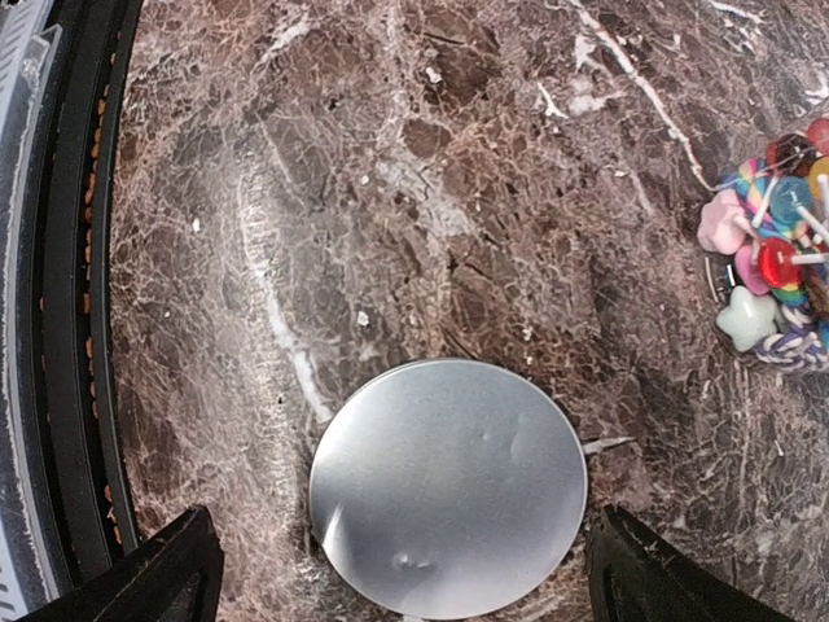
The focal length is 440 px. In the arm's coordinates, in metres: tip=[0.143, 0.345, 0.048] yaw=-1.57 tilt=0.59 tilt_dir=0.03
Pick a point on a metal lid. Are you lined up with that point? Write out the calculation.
Metal lid: pixel (450, 472)
Going straight down, the gripper lands at: (406, 500)
Gap right in the picture ≈ 0.013 m
Gap up in the picture ≈ 0.009 m
Picture right, in the arm's axes = (cos(yaw), sin(yaw)) = (cos(-1.57), sin(-1.57)) = (0.001, -1.000)
Picture up, in the arm's axes = (-sin(yaw), cos(yaw)) = (1.000, 0.001)
Move = gap right × picture right + gap up × picture up = 0.013 × (0.001, -1.000) + 0.009 × (1.000, 0.001) = (0.009, -0.013) m
New position = tip + move = (0.143, 0.345) + (0.009, -0.013) = (0.152, 0.332) m
Length of the move = √(0.009² + (-0.013)²) = 0.016 m
Lined up (within 0.02 m)? 0.016 < 0.02, so yes
